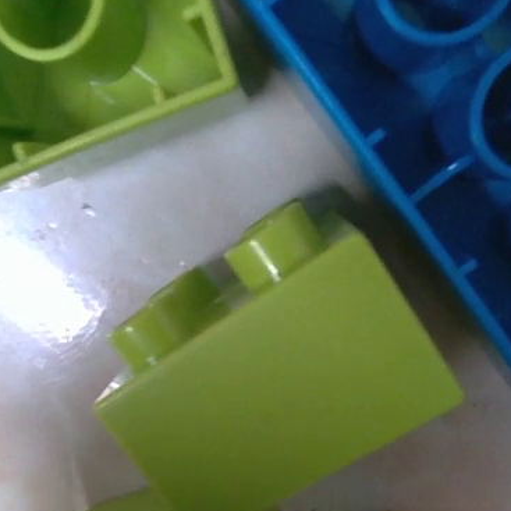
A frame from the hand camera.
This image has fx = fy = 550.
(1) Tell me the width of the lime green lego located at column 270, row 376 in the real world.
a) 0.112 meters
b) 0.213 meters
c) 0.058 meters
d) 0.031 meters
Solution: d
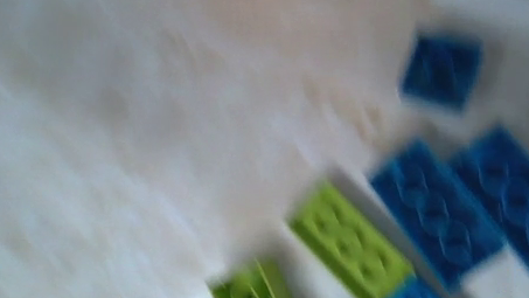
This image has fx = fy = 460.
(2) Tell me the width of the blue brick located at column 445, row 222 in the real world.
a) 0.019 meters
b) 0.059 meters
c) 0.011 meters
d) 0.033 meters
Solution: d
